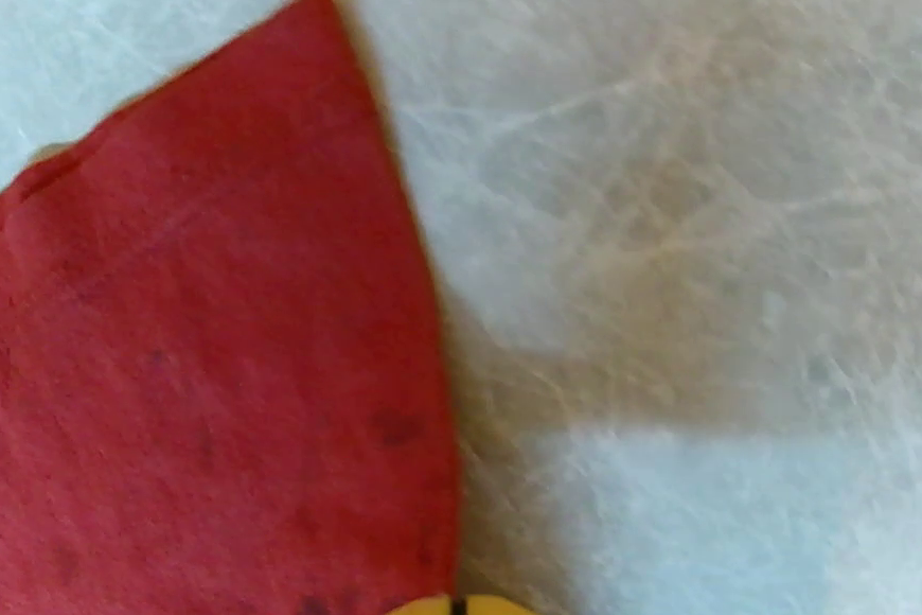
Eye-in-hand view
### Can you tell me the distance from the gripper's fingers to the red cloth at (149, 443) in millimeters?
78mm.

